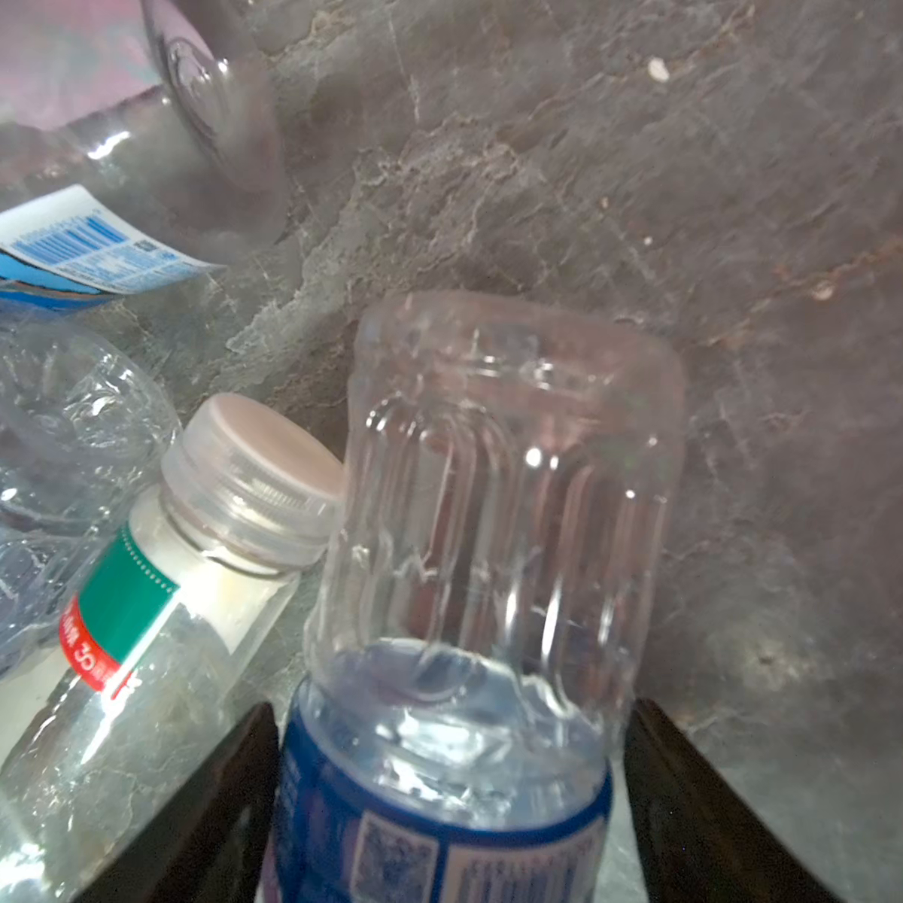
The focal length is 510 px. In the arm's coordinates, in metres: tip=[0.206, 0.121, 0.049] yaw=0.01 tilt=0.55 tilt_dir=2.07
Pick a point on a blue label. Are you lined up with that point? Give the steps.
Blue label: at (353, 848)
Spot straight below the gripper: (485, 644)
Offset right in the image ≈ -0.008 m
Offset up in the image ≈ -0.008 m
Image right, in the arm's axes = (cos(yaw), sin(yaw)) = (cos(0.01), sin(0.01)) = (1.000, 0.010)
Image up, in the arm's axes = (-sin(yaw), cos(yaw)) = (-0.010, 1.000)
Move = offset right × image right + offset up × image up = -0.008 × (1.000, 0.010) + (-0.008) × (-0.010, 1.000) = (-0.008, -0.008) m
New position = tip + move = (0.206, 0.121) + (-0.008, -0.008) = (0.198, 0.113) m
Length of the move = √((-0.008)² + (-0.008)²) = 0.011 m
Lined up (within 0.02 m)? 0.011 < 0.02, so yes
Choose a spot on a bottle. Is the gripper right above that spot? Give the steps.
Bottle: at (67, 725)
Spot straight below the gripper: (485, 644)
Offset right in the image ≈ -0.075 m
Offset up in the image ≈ -0.003 m
Image right, in the arm's axes = (cos(yaw), sin(yaw)) = (cos(0.01), sin(0.01)) = (1.000, 0.010)
Image up, in the arm's axes = (-sin(yaw), cos(yaw)) = (-0.010, 1.000)
Move = offset right × image right + offset up × image up = -0.075 × (1.000, 0.010) + (-0.003) × (-0.010, 1.000) = (-0.075, -0.004) m
New position = tip + move = (0.206, 0.121) + (-0.075, -0.004) = (0.131, 0.117) m
Length of the move = √((-0.075)² + (-0.004)²) = 0.075 m
Lined up (within 0.02 m)? 0.075 ≥ 0.02, so no
